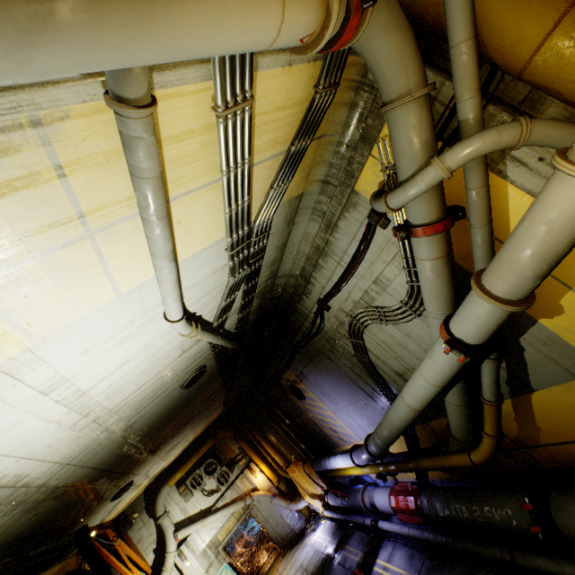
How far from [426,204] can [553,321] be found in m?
2.56

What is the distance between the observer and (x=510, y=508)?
17.0ft

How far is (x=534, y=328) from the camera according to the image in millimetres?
4320

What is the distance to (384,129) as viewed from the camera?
13.8ft

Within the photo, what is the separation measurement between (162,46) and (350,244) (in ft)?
15.5

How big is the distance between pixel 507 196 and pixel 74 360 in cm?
584

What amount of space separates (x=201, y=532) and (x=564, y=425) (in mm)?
15888

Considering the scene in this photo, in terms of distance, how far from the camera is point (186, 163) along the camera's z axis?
9.38 ft

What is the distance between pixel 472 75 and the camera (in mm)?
2998

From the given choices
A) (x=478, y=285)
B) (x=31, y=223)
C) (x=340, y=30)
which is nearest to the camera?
(x=31, y=223)

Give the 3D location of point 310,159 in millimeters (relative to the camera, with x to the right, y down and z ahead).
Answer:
(374, -2089, 4691)

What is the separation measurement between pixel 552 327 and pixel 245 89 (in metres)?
5.07

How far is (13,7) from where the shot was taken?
1.06 meters

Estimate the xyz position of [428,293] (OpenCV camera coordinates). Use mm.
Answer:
(2128, 88, 4352)

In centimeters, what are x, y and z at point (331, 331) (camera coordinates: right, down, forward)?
(122, 122, 791)

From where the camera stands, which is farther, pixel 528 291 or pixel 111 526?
pixel 111 526

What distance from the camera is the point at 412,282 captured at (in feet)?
17.1

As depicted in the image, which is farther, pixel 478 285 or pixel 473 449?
pixel 473 449

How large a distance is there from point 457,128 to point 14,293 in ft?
16.3

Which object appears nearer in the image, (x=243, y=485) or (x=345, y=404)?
(x=345, y=404)

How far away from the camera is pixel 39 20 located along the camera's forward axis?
112 centimetres

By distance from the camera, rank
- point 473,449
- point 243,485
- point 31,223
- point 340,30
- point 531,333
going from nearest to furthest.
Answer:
point 31,223 < point 340,30 < point 531,333 < point 473,449 < point 243,485

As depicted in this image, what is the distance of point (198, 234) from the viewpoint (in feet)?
12.3
